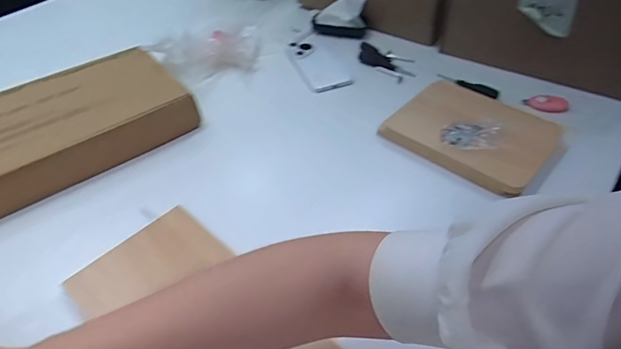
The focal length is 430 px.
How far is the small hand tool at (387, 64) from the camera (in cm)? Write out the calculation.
Edges: (359, 53), (415, 75)
True span across the view ≈ 11.1 cm
Apparent span = √((415 − 359)² + (75 − 53)²) = 60 px
Depth = focal length × true span / apparent span = 430 × 11.1 / 60 = 79.5 cm
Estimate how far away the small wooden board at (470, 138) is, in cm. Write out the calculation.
Edges: (407, 102), (540, 168)
True span across the view ≈ 21.7 cm
Apparent span = √((540 − 407)² + (168 − 102)²) = 148 px
Depth = focal length × true span / apparent span = 430 × 21.7 / 148 = 63.0 cm
